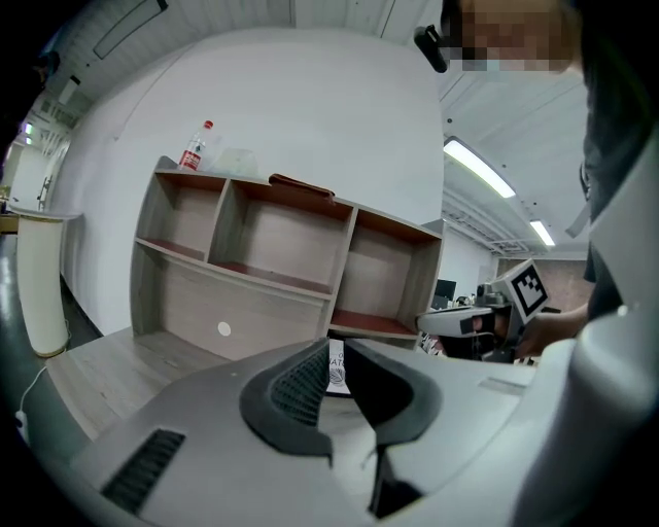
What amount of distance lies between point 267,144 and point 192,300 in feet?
1.923

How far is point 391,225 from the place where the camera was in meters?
0.394

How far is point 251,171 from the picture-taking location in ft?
1.158

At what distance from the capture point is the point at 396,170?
0.485m

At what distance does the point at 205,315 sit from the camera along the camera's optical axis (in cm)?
41.9

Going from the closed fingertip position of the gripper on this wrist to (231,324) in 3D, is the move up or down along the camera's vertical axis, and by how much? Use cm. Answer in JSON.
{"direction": "down", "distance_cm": 14.9}

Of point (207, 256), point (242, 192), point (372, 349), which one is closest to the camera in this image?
point (372, 349)

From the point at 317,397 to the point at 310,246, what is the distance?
39.8cm

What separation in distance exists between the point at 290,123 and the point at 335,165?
0.245m

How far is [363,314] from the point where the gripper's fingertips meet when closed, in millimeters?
394

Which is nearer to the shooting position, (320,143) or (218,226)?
(218,226)

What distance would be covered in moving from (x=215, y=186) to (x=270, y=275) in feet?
1.026

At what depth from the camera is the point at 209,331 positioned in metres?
0.420

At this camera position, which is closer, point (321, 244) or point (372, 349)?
point (372, 349)

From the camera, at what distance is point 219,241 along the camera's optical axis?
0.332 metres

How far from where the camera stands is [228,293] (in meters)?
0.428

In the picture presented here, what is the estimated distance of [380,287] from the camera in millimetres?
486

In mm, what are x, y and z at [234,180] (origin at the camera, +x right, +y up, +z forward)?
(-230, 193, 307)

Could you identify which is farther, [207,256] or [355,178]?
[355,178]

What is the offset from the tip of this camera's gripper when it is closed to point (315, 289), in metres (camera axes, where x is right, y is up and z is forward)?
(-0.046, -0.011, 0.247)

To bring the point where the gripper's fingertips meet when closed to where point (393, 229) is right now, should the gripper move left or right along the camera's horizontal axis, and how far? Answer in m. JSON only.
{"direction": "right", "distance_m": 0.166}

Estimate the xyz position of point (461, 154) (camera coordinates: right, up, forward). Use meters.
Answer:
(1.310, 1.086, 1.104)

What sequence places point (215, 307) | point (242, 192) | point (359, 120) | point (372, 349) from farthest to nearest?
point (359, 120)
point (215, 307)
point (242, 192)
point (372, 349)

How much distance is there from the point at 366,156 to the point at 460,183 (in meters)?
2.728

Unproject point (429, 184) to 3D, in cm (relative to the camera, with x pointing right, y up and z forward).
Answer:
(37.6, 29.8, 50.3)

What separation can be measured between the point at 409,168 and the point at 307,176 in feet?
1.231

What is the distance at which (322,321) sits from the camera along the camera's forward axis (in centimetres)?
37.3
